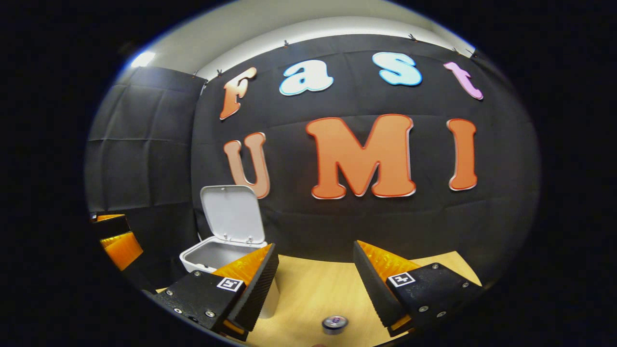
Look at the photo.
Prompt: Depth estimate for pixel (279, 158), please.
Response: Depth: 58.7 centimeters.

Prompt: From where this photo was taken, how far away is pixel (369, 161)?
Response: Its depth is about 46.4 centimeters.

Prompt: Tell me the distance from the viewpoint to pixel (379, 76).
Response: Approximately 41.6 centimeters.

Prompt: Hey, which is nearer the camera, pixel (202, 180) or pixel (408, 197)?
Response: Pixel (408, 197) is closer to the camera.

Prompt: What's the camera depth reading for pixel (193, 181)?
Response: Close to 63.5 centimeters.

